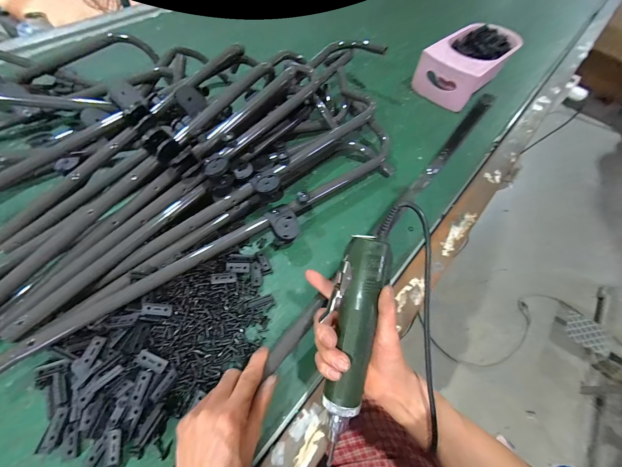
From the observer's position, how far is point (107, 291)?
34.6 cm

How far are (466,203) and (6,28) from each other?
104.76 inches

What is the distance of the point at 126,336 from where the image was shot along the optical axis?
0.328m

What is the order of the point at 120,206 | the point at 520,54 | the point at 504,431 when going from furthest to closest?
the point at 504,431, the point at 520,54, the point at 120,206

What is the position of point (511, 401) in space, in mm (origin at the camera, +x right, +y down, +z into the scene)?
(810, 679, 1069)

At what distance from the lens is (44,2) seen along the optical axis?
1418 mm

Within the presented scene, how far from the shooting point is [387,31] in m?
0.838

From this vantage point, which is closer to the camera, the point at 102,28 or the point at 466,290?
the point at 102,28

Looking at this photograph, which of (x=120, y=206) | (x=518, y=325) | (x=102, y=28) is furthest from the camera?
(x=518, y=325)

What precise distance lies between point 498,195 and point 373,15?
1381 millimetres

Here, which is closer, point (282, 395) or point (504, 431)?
point (282, 395)

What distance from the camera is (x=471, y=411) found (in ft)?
3.595

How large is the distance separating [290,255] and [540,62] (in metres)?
1.059

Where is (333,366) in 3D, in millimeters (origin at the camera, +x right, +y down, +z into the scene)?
(22, 133, 265)

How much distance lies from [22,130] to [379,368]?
767 millimetres

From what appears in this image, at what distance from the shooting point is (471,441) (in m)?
0.292

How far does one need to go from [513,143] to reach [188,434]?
0.767m

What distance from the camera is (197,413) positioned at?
254 millimetres

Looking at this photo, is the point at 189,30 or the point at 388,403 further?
the point at 189,30

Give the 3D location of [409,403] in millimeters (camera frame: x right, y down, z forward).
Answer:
(109, 188, 294)

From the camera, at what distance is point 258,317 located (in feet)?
1.220

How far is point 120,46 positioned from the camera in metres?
0.589

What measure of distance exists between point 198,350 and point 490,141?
0.707 m
